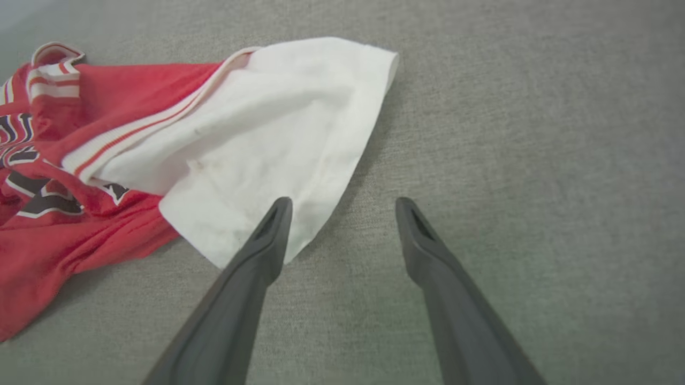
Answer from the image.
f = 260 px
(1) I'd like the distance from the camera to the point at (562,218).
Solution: 11.5 centimeters
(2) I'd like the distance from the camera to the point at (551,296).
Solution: 11.0 centimeters
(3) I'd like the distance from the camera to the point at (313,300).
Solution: 13.3 centimeters
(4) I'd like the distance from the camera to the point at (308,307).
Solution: 13.3 centimeters
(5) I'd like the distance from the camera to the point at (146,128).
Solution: 13.6 centimeters
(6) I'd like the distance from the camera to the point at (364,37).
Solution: 15.6 centimeters
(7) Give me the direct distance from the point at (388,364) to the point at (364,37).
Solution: 17.8 centimeters
